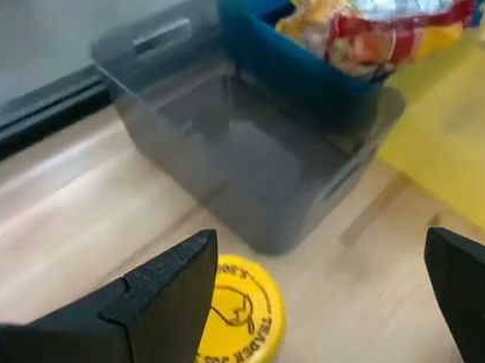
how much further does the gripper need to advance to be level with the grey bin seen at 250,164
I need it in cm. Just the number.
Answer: 20.2
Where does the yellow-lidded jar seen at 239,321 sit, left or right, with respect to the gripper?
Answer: left
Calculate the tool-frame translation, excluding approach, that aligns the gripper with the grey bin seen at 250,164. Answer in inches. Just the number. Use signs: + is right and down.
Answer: [-1.7, 1.6]
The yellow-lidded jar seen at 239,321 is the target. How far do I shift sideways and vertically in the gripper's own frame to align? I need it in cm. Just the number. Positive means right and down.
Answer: [-2.8, 3.9]
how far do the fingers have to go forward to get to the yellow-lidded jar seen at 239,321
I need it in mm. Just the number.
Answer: 13
